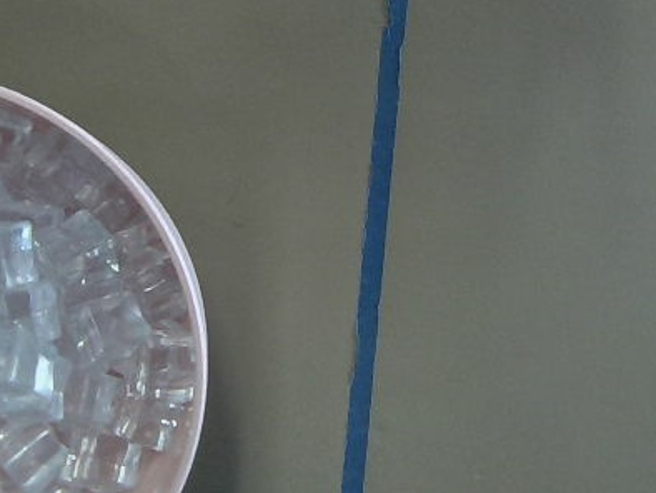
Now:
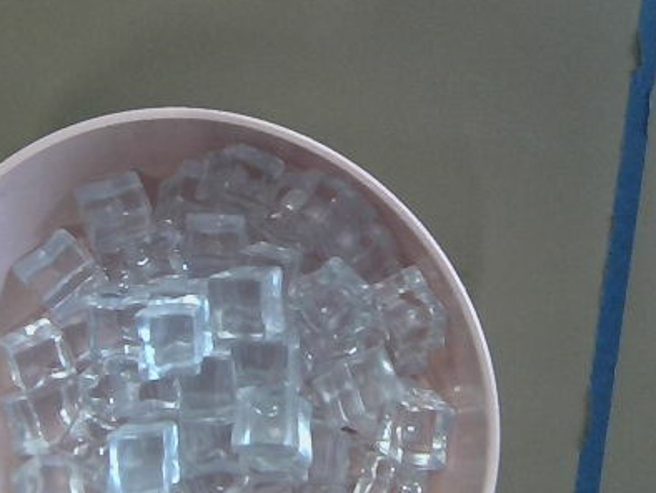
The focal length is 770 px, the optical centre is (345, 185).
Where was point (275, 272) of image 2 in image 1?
[25, 226]
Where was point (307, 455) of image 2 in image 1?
[48, 393]
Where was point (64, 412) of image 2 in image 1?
out of view
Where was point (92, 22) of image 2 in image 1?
out of view
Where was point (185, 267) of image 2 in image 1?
out of view
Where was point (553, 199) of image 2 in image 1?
[316, 151]
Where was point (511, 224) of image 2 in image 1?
[279, 176]
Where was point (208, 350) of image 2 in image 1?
out of view
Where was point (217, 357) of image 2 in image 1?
out of view
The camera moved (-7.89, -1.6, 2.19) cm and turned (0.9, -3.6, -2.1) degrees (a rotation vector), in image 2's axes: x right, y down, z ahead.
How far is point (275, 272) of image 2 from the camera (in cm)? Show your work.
In image 1: (25, 226)
Lens distortion: small
Corrected for the turn = (25, 226) rotated by (-0.9, 3.6, 2.1) degrees = (79, 226)
Disparity in x = 79 - 275 = -196 px
Pixels from centre = 79 - 345 = -266 px
Depth = (focal length * move right - pixels from centre * move ahead) / disparity = (770 * (-7.89) - (-266) * 2.19) / (-196) = (-6075.3 - (-582.54)) / (-196) = -5492.76 / (-196) = 28.0 cm
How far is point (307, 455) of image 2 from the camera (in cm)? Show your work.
In image 1: (48, 393)
Lens distortion: small
Corrected for the turn = (48, 393) rotated by (-0.9, 3.6, 2.1) degrees = (94, 391)
Disparity in x = 94 - 307 = -213 px
Pixels from centre = 94 - 345 = -251 px
Depth = (focal length * move right - pixels from centre * move ahead) / disparity = (770 * (-7.89) - (-251) * 2.19) / (-213) = (-6075.3 - (-549.69)) / (-213) = -5525.61 / (-213) = 25.9 cm
